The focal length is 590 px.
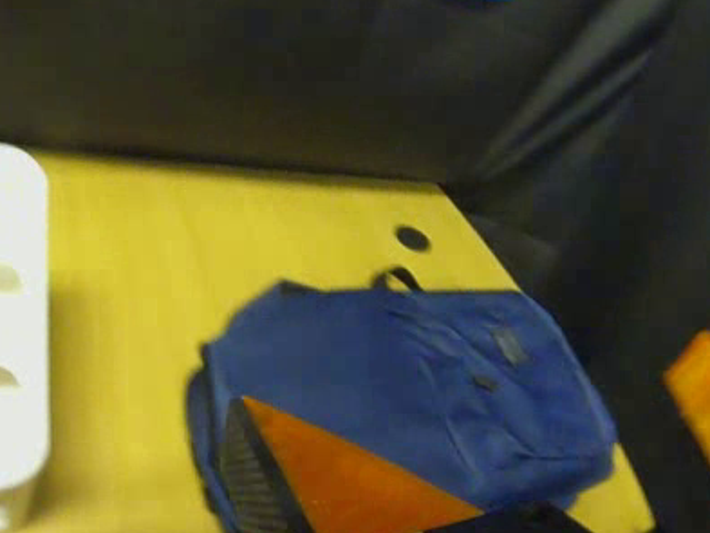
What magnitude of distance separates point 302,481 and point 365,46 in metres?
0.540

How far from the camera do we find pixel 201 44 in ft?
1.608

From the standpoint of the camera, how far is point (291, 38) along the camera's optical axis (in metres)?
0.518

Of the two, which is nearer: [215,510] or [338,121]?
[215,510]

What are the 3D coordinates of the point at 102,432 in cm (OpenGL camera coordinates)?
(-18.5, -15.6, -41.3)

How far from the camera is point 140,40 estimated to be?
1.521 ft

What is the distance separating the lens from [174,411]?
459mm

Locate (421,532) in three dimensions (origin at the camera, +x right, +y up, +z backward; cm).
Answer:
(1.7, -5.1, -9.2)

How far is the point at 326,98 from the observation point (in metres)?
0.611

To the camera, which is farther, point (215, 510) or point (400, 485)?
point (215, 510)

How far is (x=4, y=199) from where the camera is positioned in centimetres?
30.2

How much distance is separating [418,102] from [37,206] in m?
0.490

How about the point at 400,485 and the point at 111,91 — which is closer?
the point at 400,485

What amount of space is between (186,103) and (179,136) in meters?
0.050

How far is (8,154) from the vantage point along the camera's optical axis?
300 mm

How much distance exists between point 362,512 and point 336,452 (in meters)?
0.028

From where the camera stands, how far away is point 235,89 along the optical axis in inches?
21.77

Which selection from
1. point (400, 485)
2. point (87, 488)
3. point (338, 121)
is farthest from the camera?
point (338, 121)

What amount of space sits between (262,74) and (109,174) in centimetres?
23.3

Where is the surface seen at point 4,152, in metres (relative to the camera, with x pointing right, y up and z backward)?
(-0.212, 0.078, -0.299)

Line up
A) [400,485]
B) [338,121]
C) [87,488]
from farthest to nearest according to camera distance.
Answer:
[338,121], [87,488], [400,485]

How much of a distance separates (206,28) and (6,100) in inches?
8.58

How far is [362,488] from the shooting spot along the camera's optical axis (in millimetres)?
114
